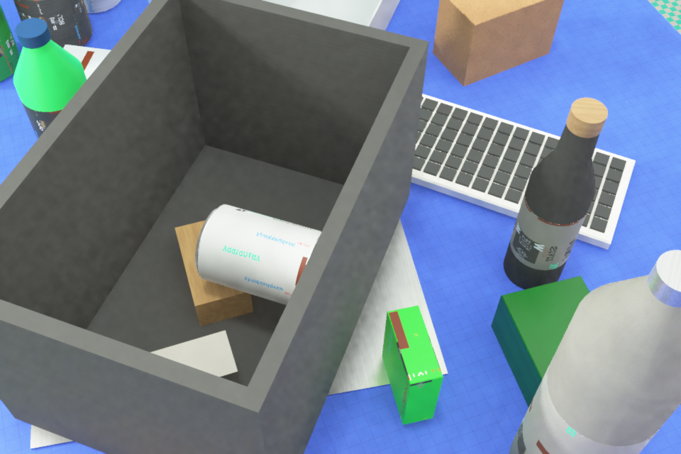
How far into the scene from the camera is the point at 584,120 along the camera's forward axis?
2.112 feet

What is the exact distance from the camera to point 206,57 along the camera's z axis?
812 millimetres

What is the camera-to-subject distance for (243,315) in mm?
789

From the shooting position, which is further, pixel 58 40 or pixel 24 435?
pixel 58 40

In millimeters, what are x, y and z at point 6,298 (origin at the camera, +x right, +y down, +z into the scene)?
(-267, 57, 632)

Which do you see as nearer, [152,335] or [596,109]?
[596,109]

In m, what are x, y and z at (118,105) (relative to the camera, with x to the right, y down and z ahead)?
(-0.200, -0.109, 0.712)

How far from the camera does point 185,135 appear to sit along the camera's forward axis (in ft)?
2.85

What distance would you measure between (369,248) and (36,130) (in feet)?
1.25

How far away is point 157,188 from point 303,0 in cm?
40.1

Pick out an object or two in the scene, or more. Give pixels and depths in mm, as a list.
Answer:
- box (411, 364): 667 mm

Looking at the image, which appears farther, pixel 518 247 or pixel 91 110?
pixel 518 247

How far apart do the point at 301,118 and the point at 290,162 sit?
0.08 m

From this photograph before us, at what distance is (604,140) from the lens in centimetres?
94.8

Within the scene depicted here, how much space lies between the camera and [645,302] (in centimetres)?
47.5

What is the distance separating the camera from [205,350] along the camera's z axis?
0.69 m

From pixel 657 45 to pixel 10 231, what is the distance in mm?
844

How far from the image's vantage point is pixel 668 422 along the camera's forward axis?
733 millimetres
